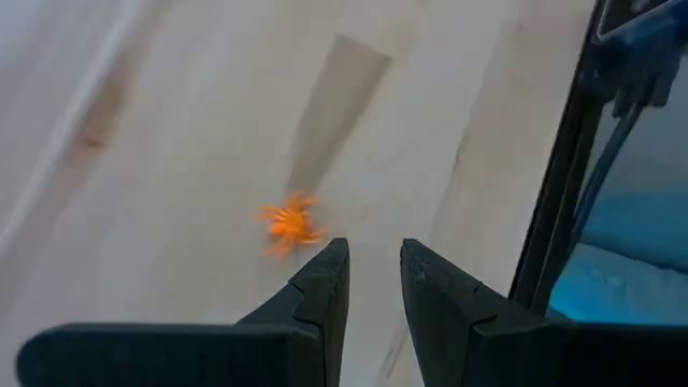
Along the camera's viewing axis, point (474,299) is 68 mm out.
Looking through the camera, point (59,225) is about 154 mm away.
Checking point (521,343) against point (386,151), the farther from the camera turns out to be point (386,151).
In camera coordinates, point (553,224) has a depth of 188 mm.
